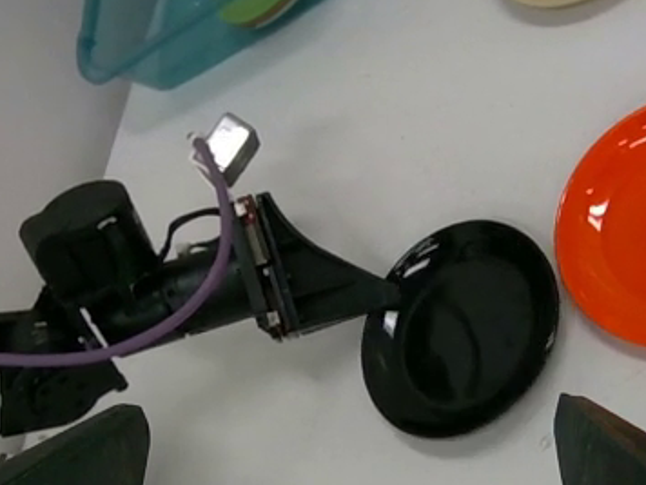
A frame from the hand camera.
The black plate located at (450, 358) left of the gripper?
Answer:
no
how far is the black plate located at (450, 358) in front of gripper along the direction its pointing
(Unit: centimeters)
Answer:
21.0
